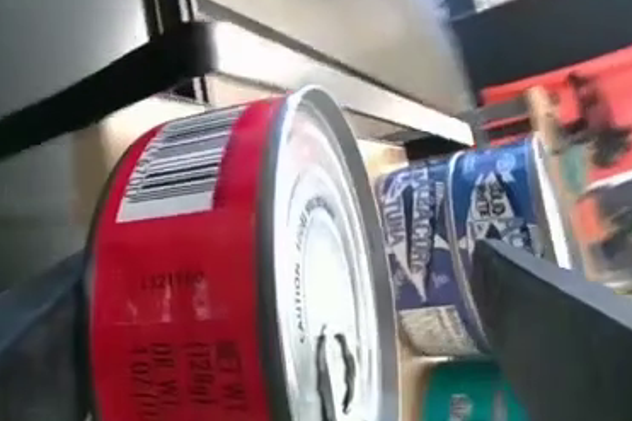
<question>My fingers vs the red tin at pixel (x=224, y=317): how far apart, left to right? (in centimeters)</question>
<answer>Left: 1.5 cm</answer>
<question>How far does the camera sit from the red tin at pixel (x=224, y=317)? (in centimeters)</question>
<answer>Around 7.8 cm</answer>
